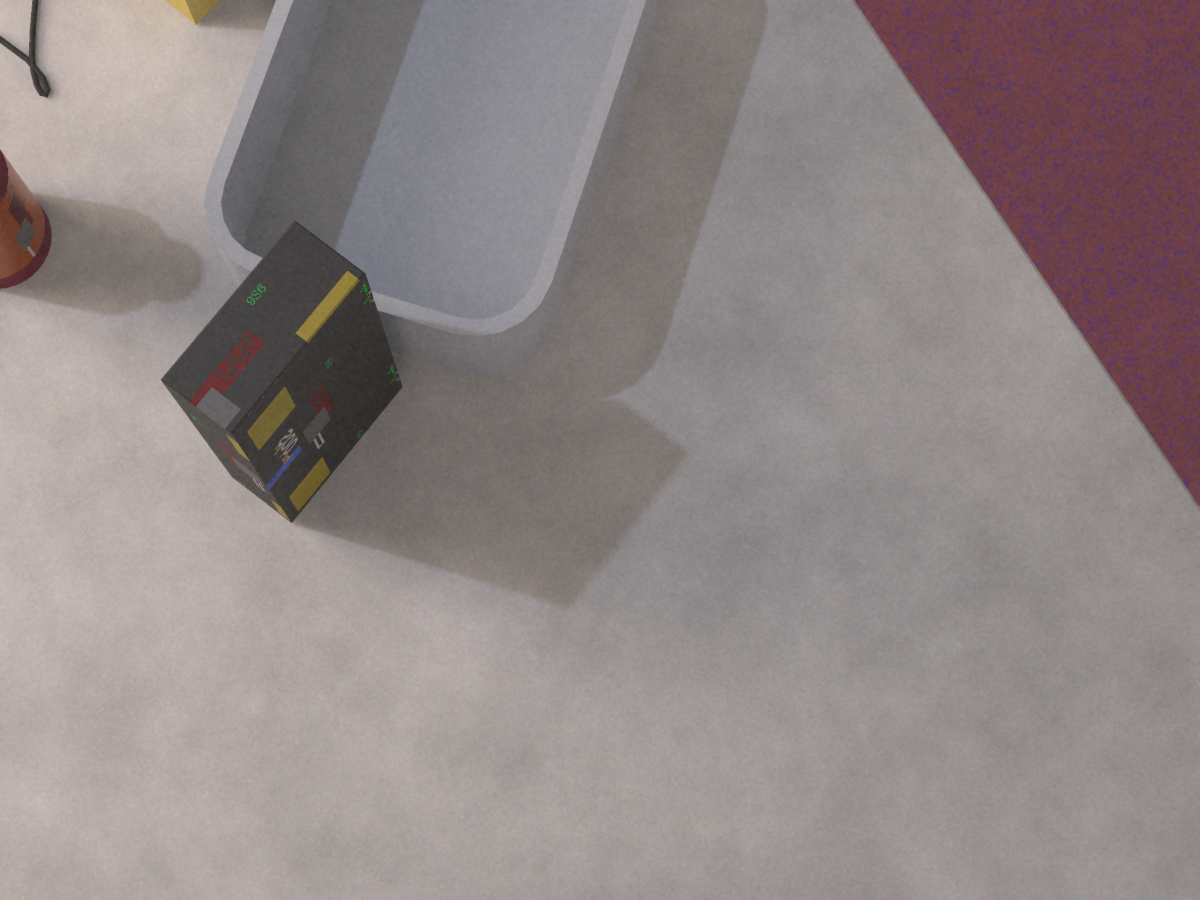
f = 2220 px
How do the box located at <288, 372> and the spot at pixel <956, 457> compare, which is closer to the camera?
The box located at <288, 372>.

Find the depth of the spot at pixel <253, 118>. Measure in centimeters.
105.9 cm.

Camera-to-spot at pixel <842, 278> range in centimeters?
110.9 cm.

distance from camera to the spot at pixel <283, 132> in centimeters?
112.2 cm.

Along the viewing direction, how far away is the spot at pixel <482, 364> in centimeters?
107.5 cm.

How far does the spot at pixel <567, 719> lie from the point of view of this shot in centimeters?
105.8 cm.

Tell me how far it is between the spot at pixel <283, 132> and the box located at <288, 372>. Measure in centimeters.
24.9 cm.

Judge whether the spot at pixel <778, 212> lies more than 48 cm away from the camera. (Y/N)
Y.

